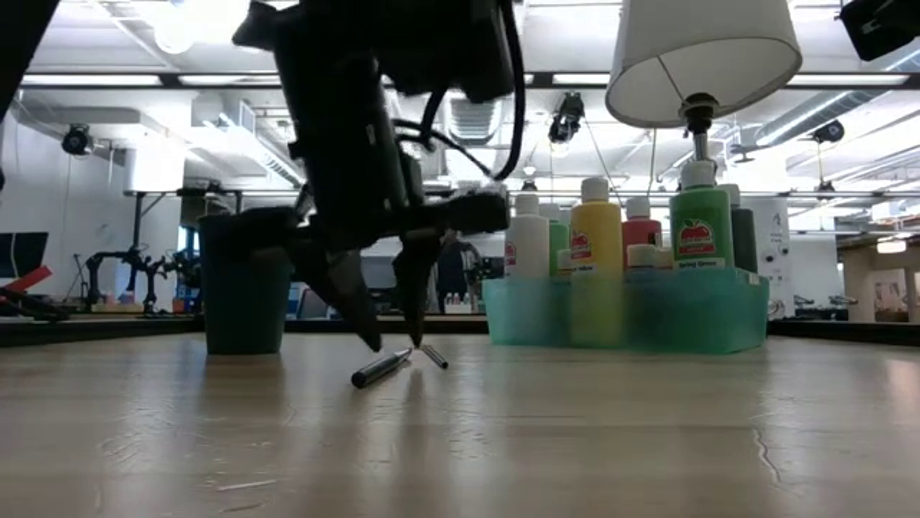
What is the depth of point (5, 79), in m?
0.369
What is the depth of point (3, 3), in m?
0.348
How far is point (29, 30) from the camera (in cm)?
36.8
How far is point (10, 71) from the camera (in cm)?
37.0
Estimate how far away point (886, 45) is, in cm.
46.0
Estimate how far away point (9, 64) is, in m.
0.367
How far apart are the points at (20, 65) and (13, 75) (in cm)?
1.0
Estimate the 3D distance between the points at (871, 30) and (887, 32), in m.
0.012
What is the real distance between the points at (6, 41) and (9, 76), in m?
0.027
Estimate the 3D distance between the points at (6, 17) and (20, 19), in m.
0.009
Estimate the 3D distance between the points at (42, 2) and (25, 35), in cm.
2.9
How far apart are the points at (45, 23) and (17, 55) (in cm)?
3.3
